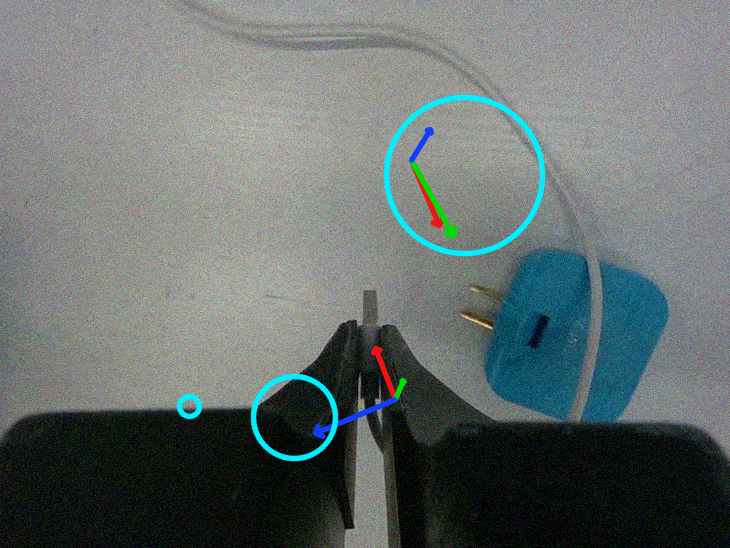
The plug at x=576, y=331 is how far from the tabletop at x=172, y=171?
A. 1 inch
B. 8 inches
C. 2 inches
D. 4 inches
B.
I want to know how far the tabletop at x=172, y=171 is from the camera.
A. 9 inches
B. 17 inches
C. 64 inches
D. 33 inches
A.
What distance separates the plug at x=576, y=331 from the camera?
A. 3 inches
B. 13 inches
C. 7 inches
C.
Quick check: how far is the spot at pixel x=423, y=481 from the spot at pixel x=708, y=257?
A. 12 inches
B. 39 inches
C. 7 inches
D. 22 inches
C.
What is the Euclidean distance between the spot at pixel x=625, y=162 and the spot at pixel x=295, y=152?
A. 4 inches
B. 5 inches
B.
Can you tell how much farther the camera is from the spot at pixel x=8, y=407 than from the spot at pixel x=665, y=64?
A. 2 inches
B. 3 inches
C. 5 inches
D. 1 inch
C.
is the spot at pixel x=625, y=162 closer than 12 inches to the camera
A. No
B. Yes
B.
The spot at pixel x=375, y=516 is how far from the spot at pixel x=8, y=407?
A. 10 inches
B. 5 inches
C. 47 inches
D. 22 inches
A.
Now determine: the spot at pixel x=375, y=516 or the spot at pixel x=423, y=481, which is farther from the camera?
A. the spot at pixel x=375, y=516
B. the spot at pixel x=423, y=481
A.
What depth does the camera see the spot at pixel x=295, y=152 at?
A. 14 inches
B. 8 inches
B.
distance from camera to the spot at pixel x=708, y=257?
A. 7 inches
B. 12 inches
A.
